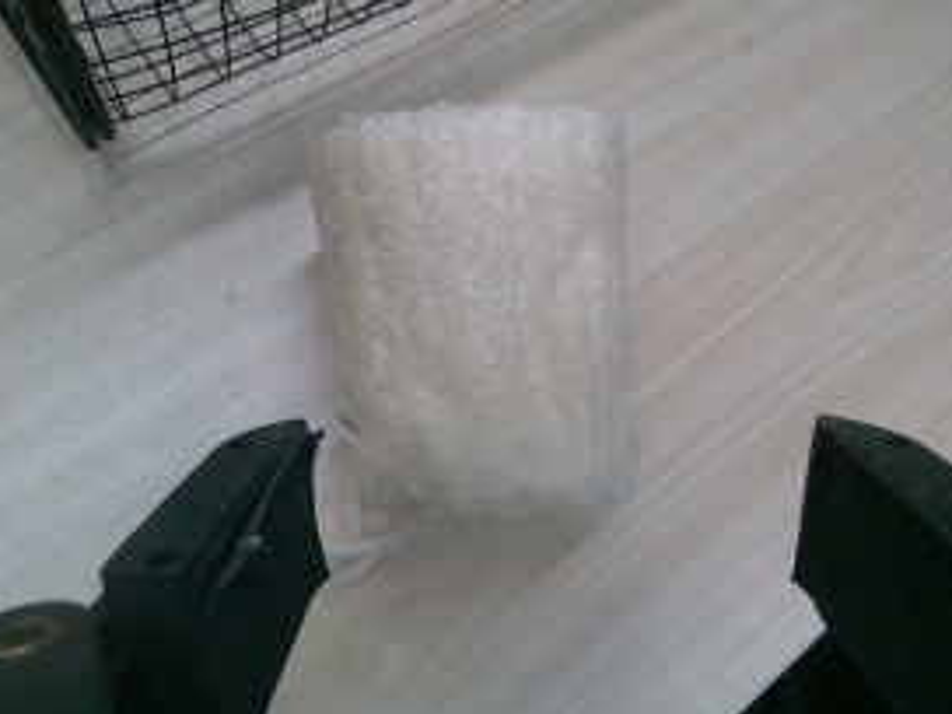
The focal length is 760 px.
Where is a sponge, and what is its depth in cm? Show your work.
Pixel: (467, 197)
Endpoints: (460, 111), (510, 514)
Span in pixels = sqrt((510 - 460)^2 + (514 - 111)^2) = 406 px
True span: about 7.2 cm
Distance = focal length * true span / span in pixels = 760 * 7.2 / 406 = 13.5 cm
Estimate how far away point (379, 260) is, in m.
0.137
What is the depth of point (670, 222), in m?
0.214
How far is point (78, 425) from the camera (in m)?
0.167
